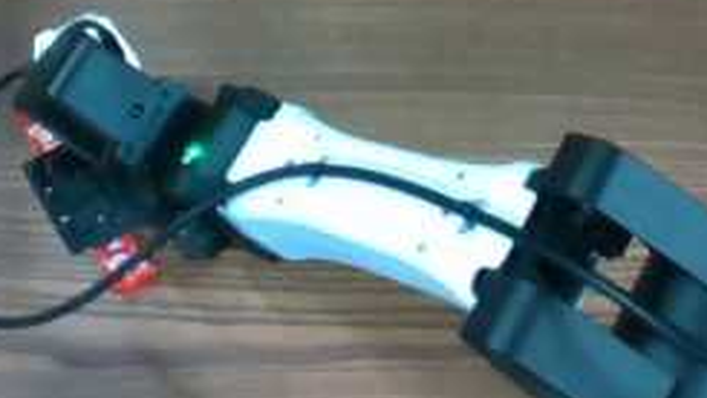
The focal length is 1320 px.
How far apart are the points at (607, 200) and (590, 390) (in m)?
0.068
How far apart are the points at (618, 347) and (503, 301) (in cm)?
4.5
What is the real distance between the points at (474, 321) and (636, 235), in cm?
6.7
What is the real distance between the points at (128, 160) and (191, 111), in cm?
4.3
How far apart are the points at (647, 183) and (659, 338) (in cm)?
6.0
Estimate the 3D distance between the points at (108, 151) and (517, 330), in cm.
30.3
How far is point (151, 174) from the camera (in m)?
0.688
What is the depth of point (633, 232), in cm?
48.2
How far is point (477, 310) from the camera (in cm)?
47.8
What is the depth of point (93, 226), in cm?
79.8
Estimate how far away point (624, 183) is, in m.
0.483
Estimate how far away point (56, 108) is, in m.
0.690
